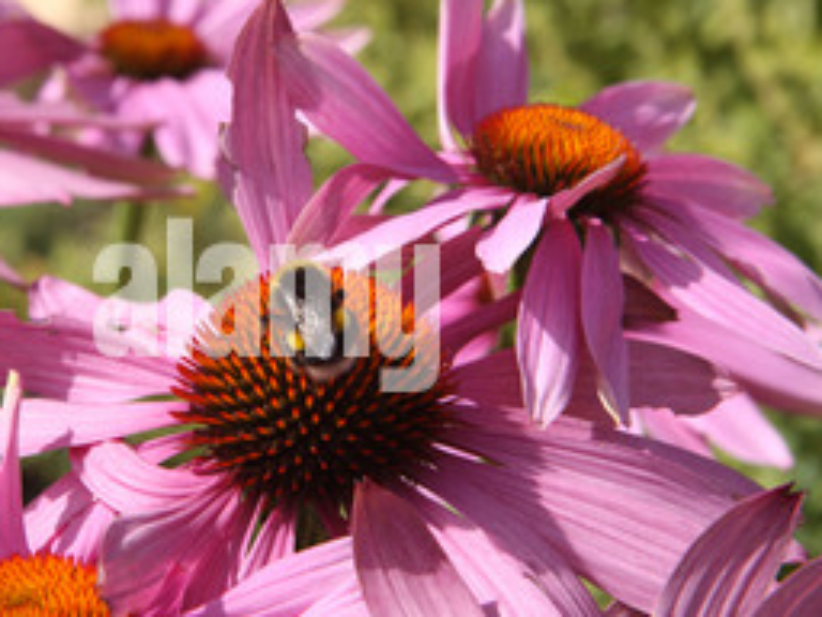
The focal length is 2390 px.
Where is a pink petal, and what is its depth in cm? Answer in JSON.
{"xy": [592, 496], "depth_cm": 28.9}
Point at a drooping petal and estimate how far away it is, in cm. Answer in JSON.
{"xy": [20, 351], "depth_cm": 29.9}
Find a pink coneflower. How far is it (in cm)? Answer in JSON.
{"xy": [303, 400], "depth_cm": 29.3}
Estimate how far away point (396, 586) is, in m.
0.26
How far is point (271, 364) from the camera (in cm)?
29.4
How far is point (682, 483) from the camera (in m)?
0.29
